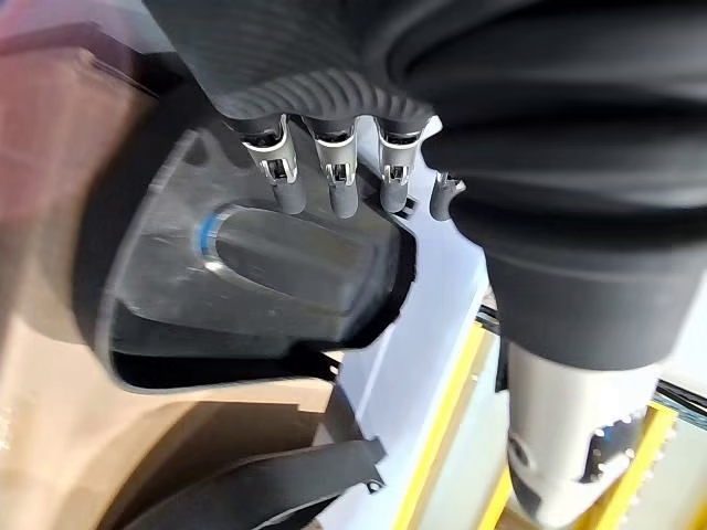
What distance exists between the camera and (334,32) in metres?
0.06

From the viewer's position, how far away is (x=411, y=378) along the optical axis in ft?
1.26

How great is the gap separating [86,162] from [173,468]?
0.21 metres

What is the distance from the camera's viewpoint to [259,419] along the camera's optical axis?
0.29 meters

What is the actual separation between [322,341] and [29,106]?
0.24 metres

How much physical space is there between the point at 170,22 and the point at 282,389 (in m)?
0.28

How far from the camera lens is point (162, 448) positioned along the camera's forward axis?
23.9 centimetres

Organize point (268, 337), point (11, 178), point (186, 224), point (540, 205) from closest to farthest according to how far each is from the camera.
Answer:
1. point (540, 205)
2. point (11, 178)
3. point (186, 224)
4. point (268, 337)

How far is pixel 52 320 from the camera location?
0.17 m

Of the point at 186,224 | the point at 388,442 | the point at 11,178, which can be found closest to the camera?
the point at 11,178

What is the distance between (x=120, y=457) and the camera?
8.61 inches

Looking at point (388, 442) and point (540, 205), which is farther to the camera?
point (388, 442)

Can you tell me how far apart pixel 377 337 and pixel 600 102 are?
312 mm

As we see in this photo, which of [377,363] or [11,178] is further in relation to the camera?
[377,363]

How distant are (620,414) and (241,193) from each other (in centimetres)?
21.3

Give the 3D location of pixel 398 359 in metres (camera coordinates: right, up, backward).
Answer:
(0.043, -0.084, -0.391)

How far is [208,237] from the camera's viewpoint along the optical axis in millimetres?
210

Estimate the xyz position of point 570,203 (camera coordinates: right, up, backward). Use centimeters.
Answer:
(3.1, 1.2, -5.1)

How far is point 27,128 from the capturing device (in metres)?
0.15

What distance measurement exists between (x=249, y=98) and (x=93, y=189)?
4.97 inches

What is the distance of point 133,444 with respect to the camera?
222mm

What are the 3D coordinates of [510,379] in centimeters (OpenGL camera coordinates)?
(3.1, -2.0, -7.2)

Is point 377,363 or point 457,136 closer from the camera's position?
point 457,136
